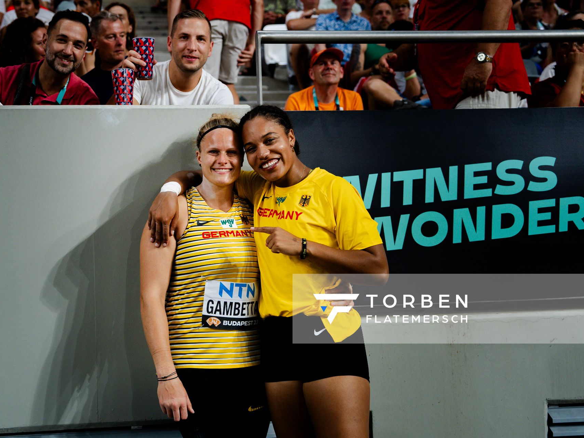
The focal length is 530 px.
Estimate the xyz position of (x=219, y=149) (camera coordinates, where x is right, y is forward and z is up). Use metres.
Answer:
(-0.34, 2.50, 0.33)

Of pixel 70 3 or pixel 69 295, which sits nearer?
pixel 69 295

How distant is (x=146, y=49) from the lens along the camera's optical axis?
2.99 metres

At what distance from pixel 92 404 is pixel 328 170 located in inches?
72.6

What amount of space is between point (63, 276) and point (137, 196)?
0.59 meters

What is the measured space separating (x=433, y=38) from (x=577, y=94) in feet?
3.75

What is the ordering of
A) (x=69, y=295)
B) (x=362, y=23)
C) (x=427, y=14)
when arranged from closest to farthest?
(x=69, y=295) → (x=427, y=14) → (x=362, y=23)

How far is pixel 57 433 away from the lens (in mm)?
2911

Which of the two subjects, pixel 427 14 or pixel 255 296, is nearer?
pixel 255 296

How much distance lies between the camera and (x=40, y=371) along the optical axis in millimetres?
2861

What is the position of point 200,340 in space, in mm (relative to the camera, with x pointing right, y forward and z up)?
(-416, 2420, -555)

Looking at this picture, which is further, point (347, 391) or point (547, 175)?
point (547, 175)

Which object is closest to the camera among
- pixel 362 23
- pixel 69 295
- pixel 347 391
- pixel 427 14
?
pixel 347 391

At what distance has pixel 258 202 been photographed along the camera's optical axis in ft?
8.32

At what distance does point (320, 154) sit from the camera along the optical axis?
3.01 meters

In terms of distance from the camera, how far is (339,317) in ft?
7.68

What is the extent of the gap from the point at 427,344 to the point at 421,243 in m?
0.58

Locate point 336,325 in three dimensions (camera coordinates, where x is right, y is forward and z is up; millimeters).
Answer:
(195, 2322, -468)

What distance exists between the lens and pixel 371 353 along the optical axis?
296cm

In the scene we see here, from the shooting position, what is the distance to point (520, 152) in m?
3.12

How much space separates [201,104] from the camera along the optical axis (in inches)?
132

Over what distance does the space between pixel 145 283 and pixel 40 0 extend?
20.3 ft

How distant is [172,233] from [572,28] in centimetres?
300
